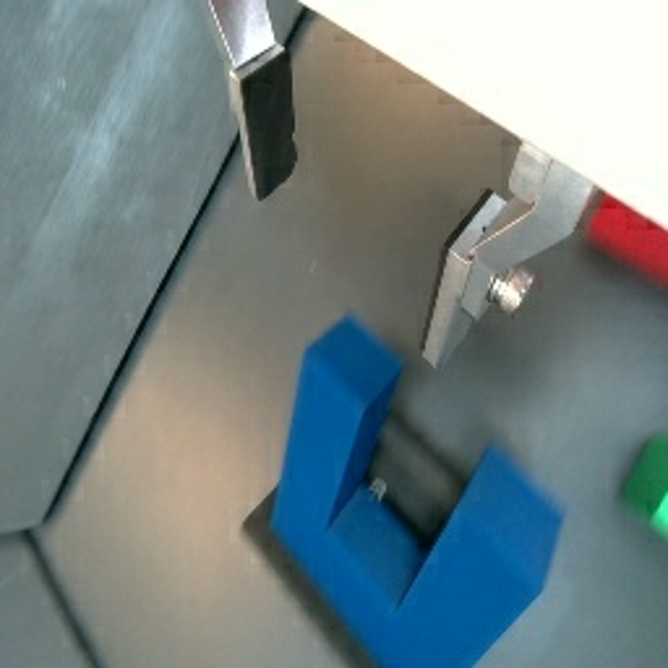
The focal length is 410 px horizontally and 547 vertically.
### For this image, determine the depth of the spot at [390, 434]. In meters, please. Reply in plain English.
In camera coordinates, the spot at [390, 434] has a depth of 0.190 meters.

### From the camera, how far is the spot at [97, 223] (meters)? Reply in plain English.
The spot at [97, 223] lies at roughly 0.282 meters from the camera.

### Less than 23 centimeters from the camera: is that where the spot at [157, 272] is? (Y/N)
N

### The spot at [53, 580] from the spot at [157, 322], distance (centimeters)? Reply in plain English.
The spot at [53, 580] and the spot at [157, 322] sit about 16.9 centimeters from each other.

